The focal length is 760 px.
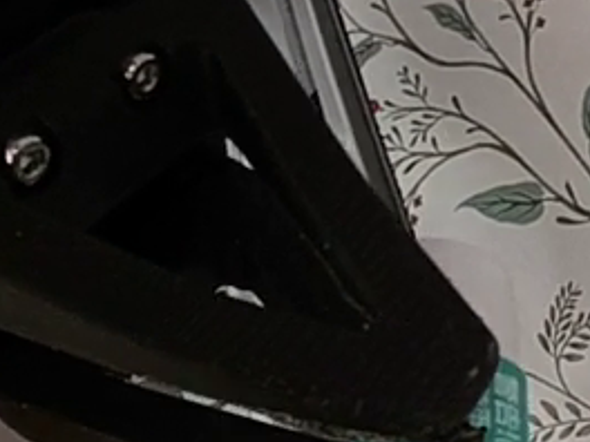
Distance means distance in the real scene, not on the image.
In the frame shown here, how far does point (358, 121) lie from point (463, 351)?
0.756 ft

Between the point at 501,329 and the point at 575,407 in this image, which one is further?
the point at 501,329

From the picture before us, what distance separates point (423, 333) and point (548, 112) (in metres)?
0.186

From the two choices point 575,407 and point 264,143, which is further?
point 575,407

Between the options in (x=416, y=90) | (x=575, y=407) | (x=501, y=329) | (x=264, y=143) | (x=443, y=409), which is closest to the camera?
(x=443, y=409)

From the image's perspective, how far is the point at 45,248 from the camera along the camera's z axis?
8.9 centimetres

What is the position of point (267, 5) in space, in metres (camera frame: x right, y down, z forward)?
(-0.015, -0.105, 0.364)

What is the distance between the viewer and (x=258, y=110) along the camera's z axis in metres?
0.104

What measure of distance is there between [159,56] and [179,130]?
0.037 ft

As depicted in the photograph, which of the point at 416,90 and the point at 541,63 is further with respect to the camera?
the point at 416,90

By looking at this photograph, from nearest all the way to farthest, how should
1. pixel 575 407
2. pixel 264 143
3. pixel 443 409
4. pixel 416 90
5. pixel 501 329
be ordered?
pixel 443 409, pixel 264 143, pixel 575 407, pixel 501 329, pixel 416 90

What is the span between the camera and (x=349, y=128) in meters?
0.311

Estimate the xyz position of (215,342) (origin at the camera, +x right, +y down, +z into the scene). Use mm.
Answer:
(-9, 14, 86)

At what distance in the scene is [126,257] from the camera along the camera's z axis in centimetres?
9.0

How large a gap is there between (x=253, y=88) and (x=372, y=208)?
0.97 inches

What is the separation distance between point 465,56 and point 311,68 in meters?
0.079

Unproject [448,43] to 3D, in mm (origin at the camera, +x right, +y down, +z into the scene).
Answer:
(59, -69, 285)

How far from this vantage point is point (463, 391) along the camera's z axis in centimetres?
8.2

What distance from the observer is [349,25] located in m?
0.323

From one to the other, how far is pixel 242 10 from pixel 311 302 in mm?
45

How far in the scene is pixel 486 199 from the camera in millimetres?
260

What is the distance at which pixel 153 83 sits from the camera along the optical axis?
0.349ft

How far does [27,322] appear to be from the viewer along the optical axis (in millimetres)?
93
